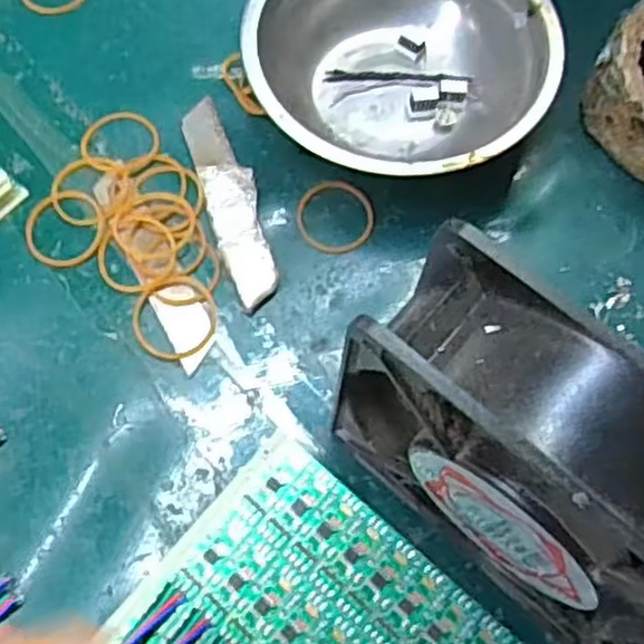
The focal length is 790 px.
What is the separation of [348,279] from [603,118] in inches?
5.05

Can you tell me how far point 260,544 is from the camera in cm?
28.1

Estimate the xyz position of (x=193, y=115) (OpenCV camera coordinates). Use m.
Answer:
(-0.057, -0.092, 0.343)

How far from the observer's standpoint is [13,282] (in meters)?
0.314

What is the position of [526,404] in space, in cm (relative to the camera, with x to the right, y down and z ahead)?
(4.6, 1.9, 18.4)

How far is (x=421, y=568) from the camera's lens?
0.278 meters

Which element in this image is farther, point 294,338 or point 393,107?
point 393,107

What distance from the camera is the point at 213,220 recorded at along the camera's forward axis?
1.053 ft

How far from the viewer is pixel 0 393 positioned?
298mm

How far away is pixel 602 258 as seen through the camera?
1.065 ft

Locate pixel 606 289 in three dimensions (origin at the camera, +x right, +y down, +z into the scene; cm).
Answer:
(11.4, -1.3, 32.2)

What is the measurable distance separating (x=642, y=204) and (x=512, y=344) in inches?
6.89

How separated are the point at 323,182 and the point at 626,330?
0.136 meters

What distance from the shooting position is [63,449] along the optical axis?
11.43 inches

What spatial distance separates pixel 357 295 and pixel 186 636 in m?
0.139

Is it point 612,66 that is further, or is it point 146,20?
point 146,20

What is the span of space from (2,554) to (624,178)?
0.287m

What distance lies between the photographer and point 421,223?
331 millimetres

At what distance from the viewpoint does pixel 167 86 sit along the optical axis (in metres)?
0.349

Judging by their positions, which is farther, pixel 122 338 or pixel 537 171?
pixel 537 171

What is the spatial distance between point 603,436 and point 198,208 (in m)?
0.198
